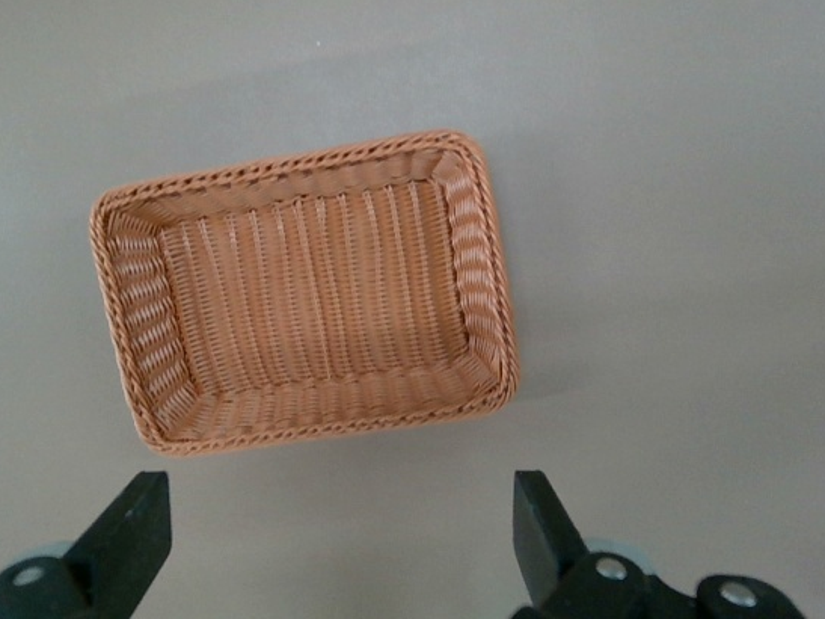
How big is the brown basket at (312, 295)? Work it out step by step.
Real size ≈ 34.7 cm
Edges: (112, 332), (503, 264)
Size in the image = √((503 - 112)² + (332 - 264)²) = 397 px
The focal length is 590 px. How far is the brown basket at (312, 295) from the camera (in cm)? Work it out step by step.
Distance from the camera = focal length · real size / size in the image = 590 · 34.7 / 397 = 51.6 cm
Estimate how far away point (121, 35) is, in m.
0.546
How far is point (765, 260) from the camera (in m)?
0.538
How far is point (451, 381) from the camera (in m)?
0.542
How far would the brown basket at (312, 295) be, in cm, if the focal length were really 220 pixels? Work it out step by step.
Distance from the camera = focal length · real size / size in the image = 220 · 34.7 / 397 = 19.2 cm
